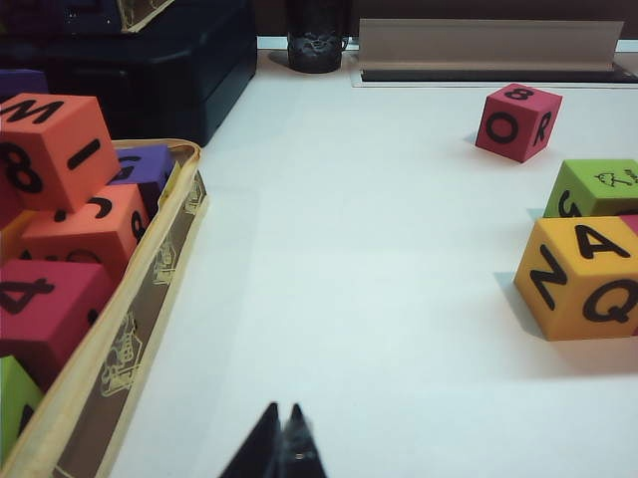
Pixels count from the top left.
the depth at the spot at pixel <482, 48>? Roughly 64.9 centimetres.
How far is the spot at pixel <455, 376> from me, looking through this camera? Roughly 23.9 centimetres.
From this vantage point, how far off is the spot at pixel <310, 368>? Roughly 24.2 centimetres.
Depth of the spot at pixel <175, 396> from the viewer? Roughly 22.8 centimetres.
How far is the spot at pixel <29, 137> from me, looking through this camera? Roughly 23.4 centimetres.
